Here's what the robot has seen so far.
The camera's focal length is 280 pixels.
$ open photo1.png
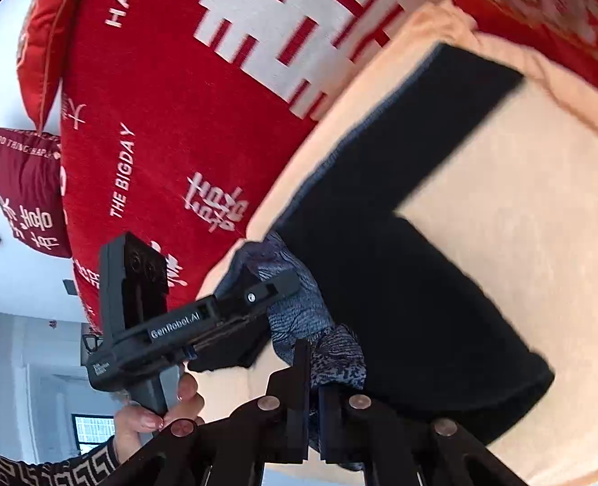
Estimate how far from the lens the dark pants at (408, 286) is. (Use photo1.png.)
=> 19.3 cm
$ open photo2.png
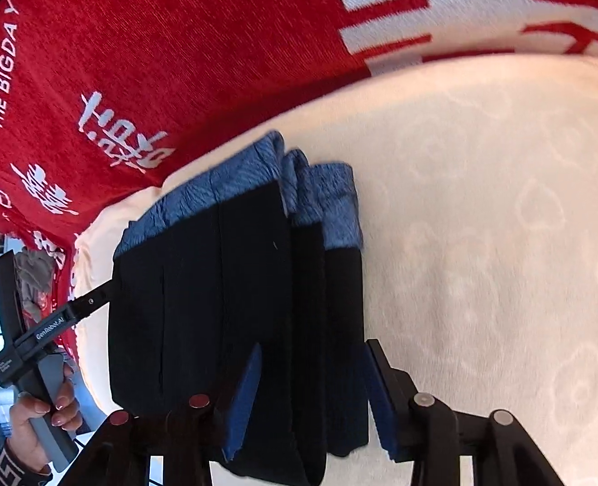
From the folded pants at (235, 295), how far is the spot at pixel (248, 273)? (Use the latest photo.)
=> 1.3 cm
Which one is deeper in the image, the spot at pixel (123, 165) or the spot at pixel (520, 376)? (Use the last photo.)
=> the spot at pixel (123, 165)
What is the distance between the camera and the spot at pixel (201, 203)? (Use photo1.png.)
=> 53.6 cm
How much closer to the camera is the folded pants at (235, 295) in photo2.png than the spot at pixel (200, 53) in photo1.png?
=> 16.6 cm
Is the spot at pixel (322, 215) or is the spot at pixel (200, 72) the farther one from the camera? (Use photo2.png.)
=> the spot at pixel (200, 72)
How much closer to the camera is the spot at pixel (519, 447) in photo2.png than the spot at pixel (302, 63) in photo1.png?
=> 27.7 cm
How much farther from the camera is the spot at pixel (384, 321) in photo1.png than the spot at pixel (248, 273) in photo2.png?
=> 6.2 cm
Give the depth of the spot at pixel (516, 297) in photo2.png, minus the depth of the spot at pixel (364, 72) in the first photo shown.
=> -18.8 cm
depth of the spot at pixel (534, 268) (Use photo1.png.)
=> 12.3 cm
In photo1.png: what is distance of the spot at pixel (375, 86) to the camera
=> 27.6 cm
